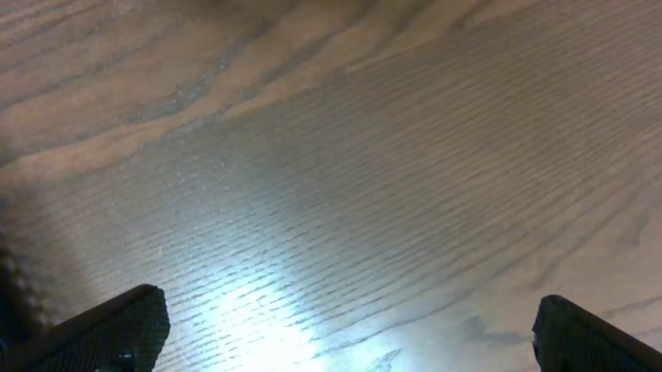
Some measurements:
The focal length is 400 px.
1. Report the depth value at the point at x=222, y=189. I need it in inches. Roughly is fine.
Close to 9 in.
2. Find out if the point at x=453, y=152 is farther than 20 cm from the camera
yes
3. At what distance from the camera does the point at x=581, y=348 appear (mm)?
The depth is 76 mm.
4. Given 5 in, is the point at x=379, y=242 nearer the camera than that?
no
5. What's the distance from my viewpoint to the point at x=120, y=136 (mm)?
Somewhere near 224 mm.
